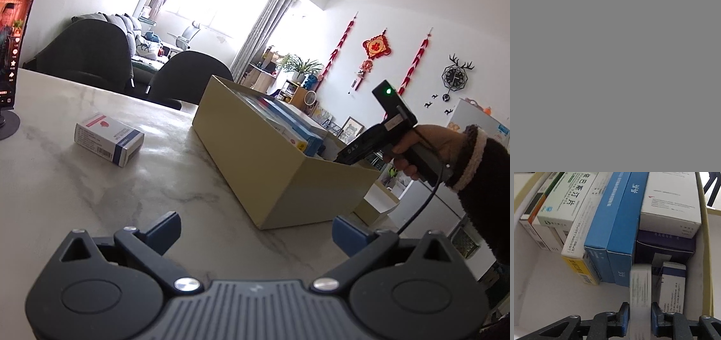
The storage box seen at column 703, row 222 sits 15 cm from the camera.
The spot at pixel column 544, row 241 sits 24 cm from the camera.
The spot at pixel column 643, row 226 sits 17 cm from the camera.
